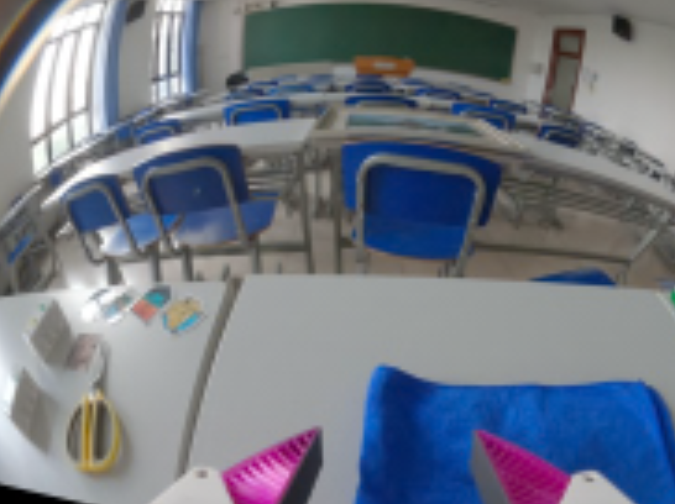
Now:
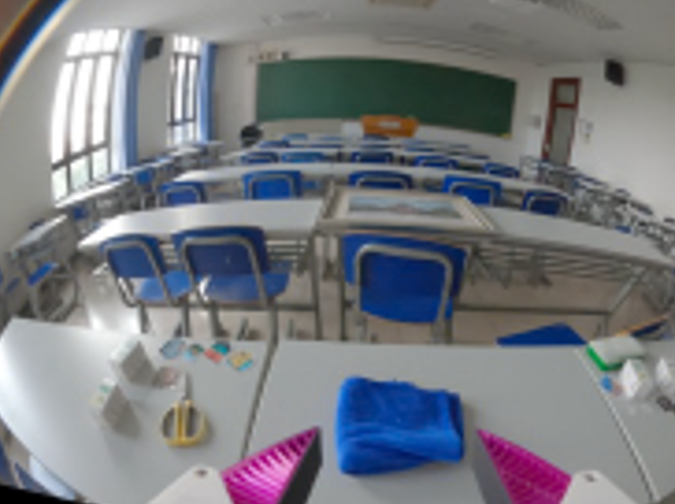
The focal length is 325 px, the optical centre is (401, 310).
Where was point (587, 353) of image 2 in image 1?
[673, 300]
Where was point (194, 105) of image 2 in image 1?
[179, 60]
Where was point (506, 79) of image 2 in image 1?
[506, 27]
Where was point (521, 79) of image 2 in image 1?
[521, 27]
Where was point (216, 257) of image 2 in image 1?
[184, 188]
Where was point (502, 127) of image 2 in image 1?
[502, 72]
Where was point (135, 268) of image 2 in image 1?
[97, 218]
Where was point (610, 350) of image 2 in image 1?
out of view
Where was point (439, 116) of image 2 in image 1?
[436, 59]
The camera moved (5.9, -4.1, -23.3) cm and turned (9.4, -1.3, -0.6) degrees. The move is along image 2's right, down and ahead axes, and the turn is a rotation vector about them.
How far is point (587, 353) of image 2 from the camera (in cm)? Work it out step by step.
Match in image 1: (673, 300)
Lens distortion: too large to triangulate
Estimated depth ~ 61.5 cm
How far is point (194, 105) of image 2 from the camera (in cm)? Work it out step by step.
Match in image 1: (179, 60)
Lens distortion: too large to triangulate
Estimated depth ~ 453.8 cm
